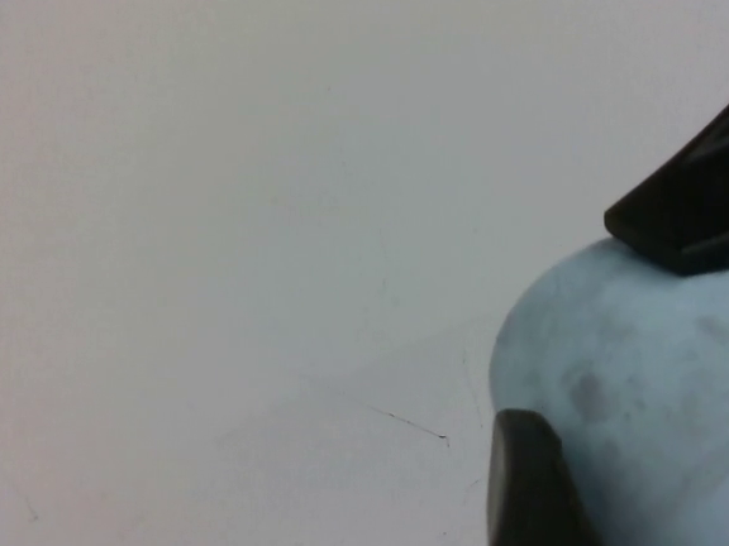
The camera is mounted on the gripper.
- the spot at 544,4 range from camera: 35 centimetres.
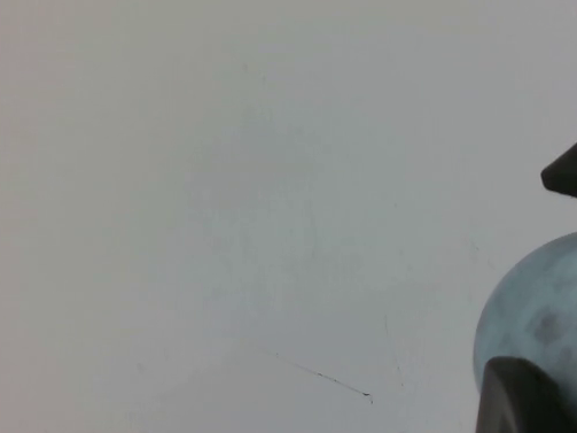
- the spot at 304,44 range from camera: 42 centimetres.
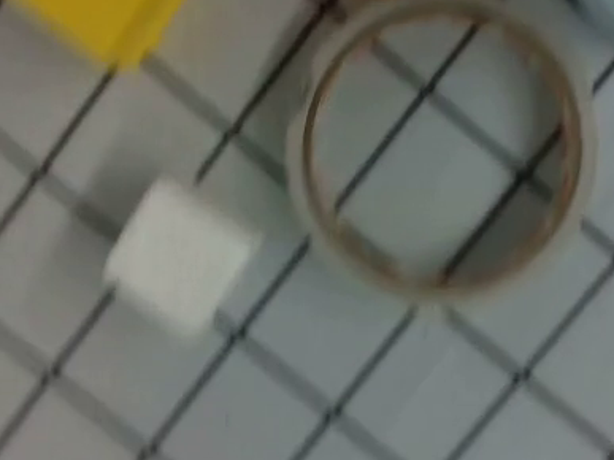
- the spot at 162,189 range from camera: 29 centimetres.
